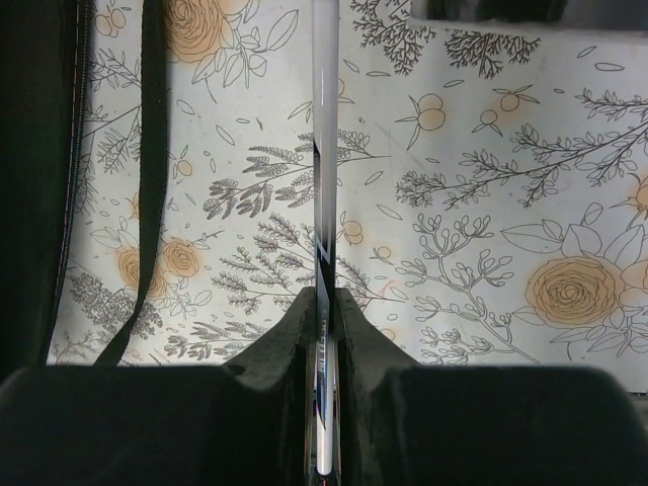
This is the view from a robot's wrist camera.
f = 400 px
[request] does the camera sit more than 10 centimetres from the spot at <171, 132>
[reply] Yes.
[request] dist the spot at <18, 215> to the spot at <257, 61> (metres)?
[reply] Roughly 0.178 metres.
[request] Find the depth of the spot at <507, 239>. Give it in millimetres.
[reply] Roughly 181 millimetres.
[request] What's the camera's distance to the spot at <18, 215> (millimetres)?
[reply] Roughly 236 millimetres.
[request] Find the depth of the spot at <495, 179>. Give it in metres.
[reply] Roughly 0.170 metres.
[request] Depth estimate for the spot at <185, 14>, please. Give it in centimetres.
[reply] Roughly 17.8 centimetres.
